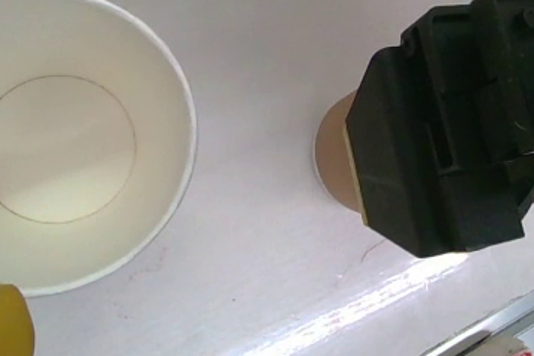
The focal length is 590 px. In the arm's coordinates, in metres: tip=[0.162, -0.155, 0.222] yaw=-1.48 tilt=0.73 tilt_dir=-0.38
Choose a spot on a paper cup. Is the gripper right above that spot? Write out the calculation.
Paper cup: pixel (29, 128)
Where the gripper would land: (164, 242)
Error right in the picture ~ -0.061 m
Error up in the picture ~ 0.050 m
Picture right, in the arm's axes = (cos(yaw), sin(yaw)) = (cos(-1.48), sin(-1.48)) = (0.091, -0.996)
Picture up, in the arm's axes = (-sin(yaw), cos(yaw)) = (0.996, 0.091)
Move = error right * picture right + error up * picture up = -0.061 * (0.091, -0.996) + 0.050 * (0.996, 0.091) = (0.044, 0.065) m
New position = tip + move = (0.162, -0.155) + (0.044, 0.065) = (0.206, -0.090) m
Length of the move = sqrt(0.044**2 + 0.065**2) = 0.078 m
Lined up (within 0.02 m)? 0.078 >= 0.02, so no
